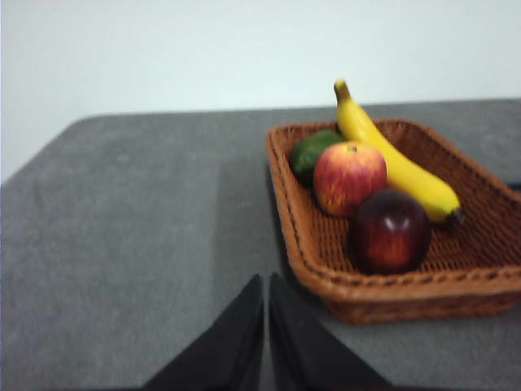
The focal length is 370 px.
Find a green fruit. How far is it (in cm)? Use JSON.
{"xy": [304, 154], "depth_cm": 39.9}
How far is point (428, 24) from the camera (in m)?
0.680
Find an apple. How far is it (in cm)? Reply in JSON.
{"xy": [350, 171], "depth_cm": 32.9}
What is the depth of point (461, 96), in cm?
76.0
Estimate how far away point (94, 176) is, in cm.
47.0
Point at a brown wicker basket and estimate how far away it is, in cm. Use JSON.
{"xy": [469, 274], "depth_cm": 21.8}
